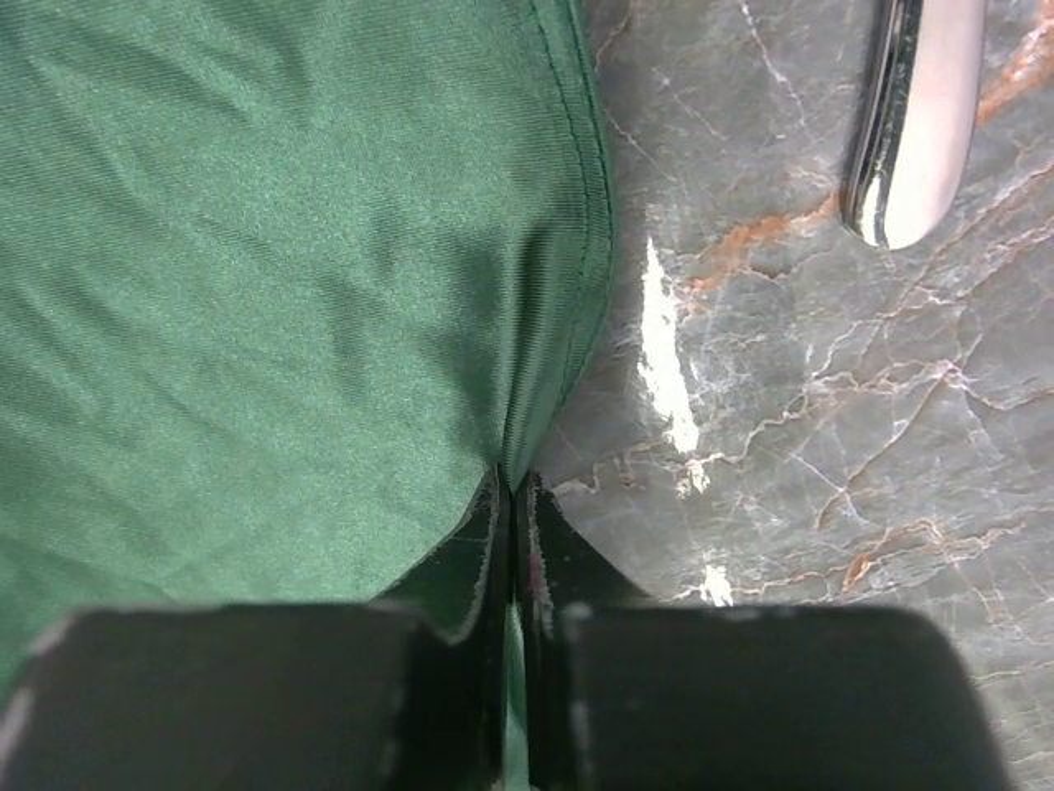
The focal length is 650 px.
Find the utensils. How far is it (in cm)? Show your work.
Position in the image: (914, 116)
Endpoints: (858, 107), (971, 132)
Apparent span = √((971 - 858)² + (132 - 107)²) = 116 px
Actual span ≈ 2.1 cm
Distance from the camera = focal length · actual span / apparent span = 650 · 2.1 / 116 = 11.8 cm
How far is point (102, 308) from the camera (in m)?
0.142
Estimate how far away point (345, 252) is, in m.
0.131
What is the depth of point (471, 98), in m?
0.118
